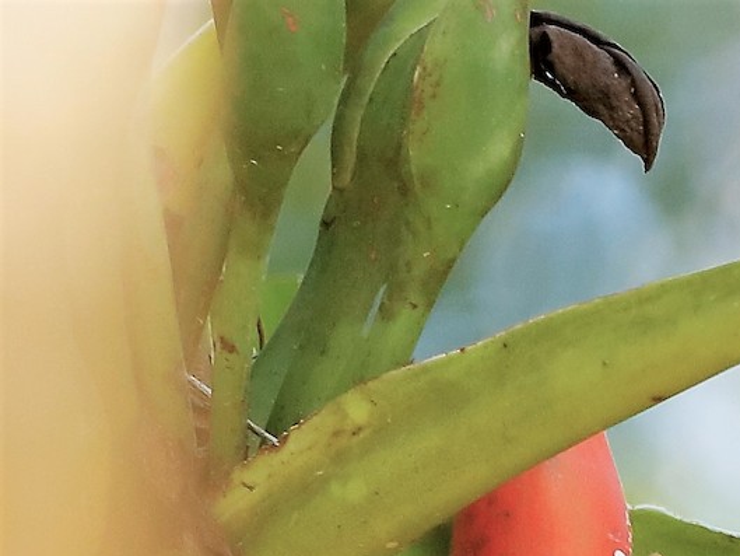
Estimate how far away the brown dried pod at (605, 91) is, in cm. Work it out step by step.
Opposite edges: (529, 20), (663, 130)
Actual span ≈ 4.0 cm
Span in pixels = √((663 - 529)² + (130 - 20)²) = 173 px
Focal length ≈ 25420 px
Depth = focal length × actual span / span in pixels = 25420 × 4.0 / 173 = 587.7 cm
